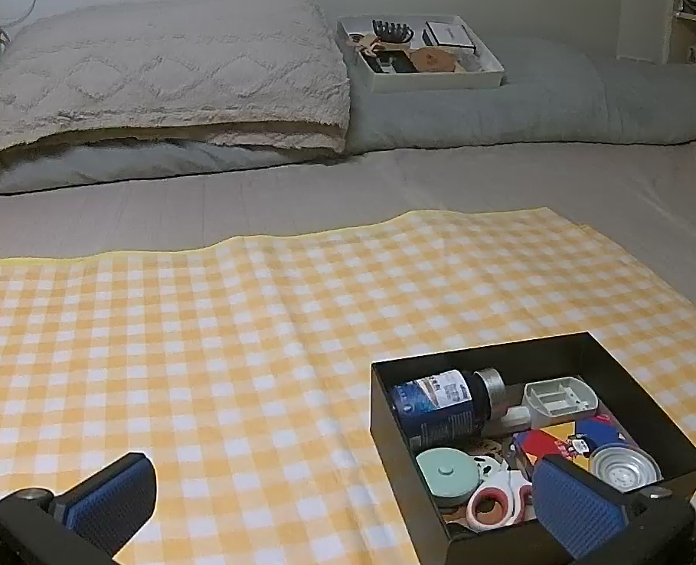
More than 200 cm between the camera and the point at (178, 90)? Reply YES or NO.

NO.

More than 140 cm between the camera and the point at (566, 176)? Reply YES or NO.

NO.

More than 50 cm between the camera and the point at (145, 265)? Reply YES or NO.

YES.

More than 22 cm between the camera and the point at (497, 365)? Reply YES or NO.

YES.

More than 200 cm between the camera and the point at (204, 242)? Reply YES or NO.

NO.

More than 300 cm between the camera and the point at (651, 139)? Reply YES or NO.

NO.

